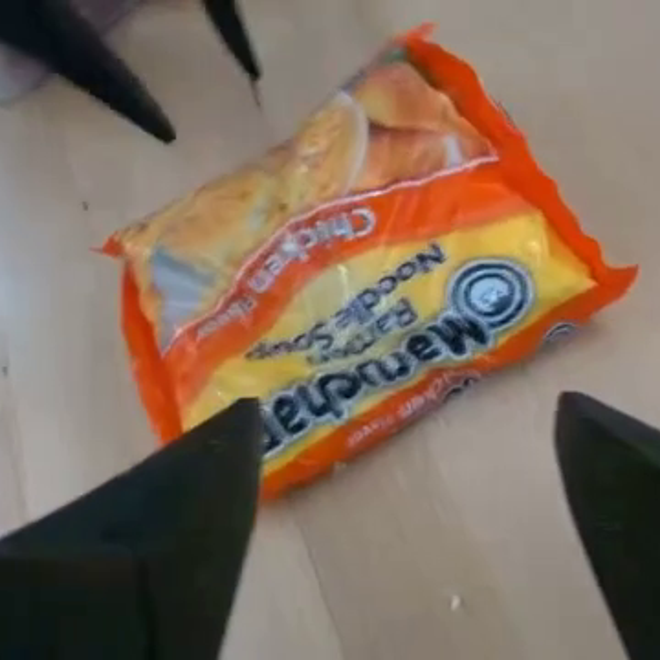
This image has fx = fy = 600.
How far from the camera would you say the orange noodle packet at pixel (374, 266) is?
16.9 centimeters
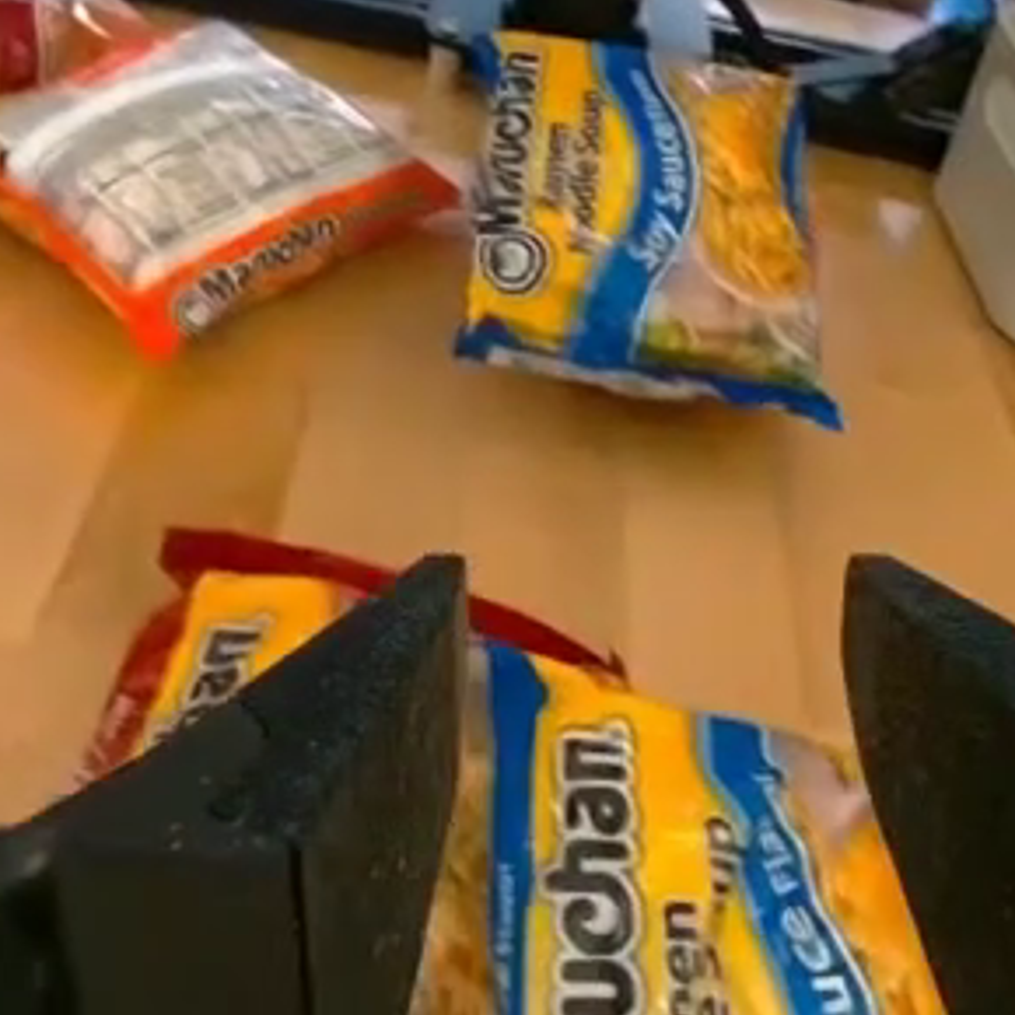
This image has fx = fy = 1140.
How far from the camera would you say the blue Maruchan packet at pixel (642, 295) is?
32.2 centimeters
